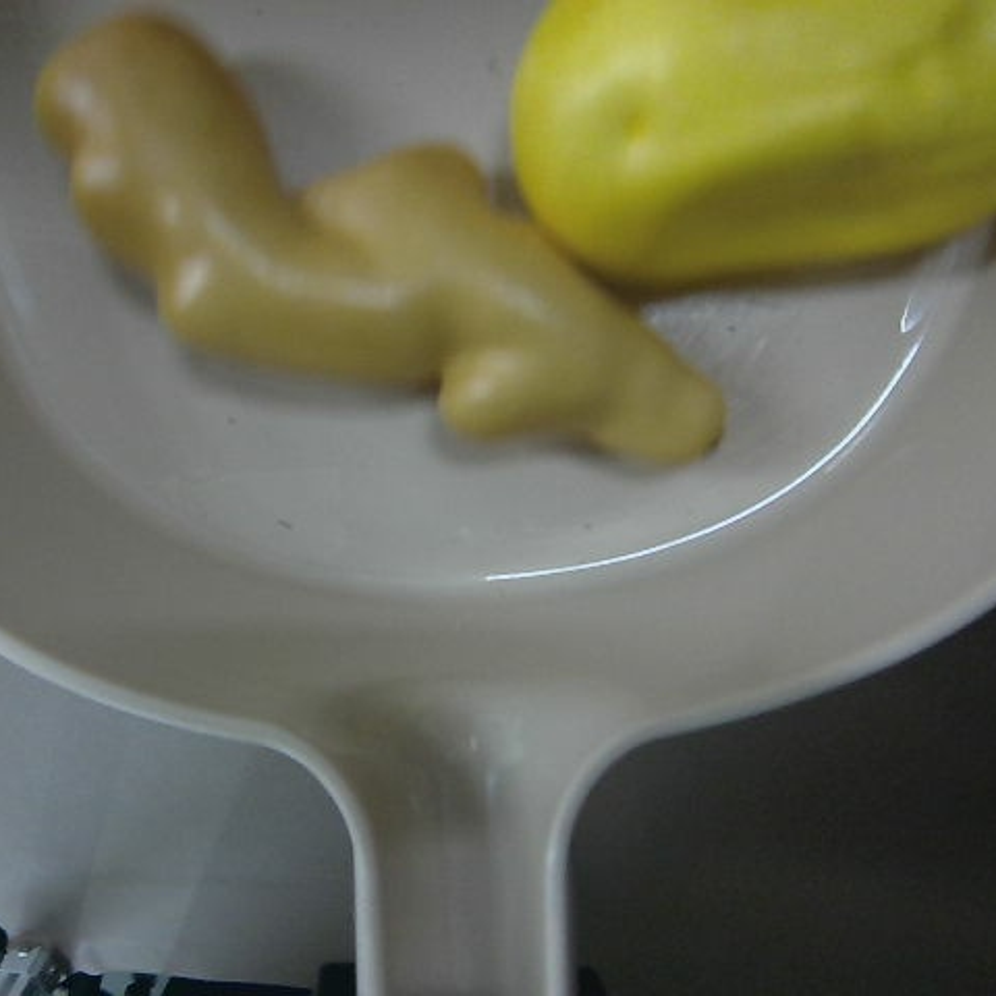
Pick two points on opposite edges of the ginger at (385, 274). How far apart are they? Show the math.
Real size: about 13.7 cm
Edges: (37, 118), (721, 425)
Size in the image = sqrt((721 - 37)^2 + (425 - 118)^2) = 750 px
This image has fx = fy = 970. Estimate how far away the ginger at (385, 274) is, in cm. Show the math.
Depth = focal length * real size / size in the image = 970 * 13.7 / 750 = 17.7 cm
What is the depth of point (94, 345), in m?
0.197
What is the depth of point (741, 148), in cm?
14.2
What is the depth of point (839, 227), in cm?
15.8
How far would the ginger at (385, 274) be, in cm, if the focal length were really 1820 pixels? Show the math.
Depth = focal length * real size / size in the image = 1820 * 13.7 / 750 = 33.2 cm
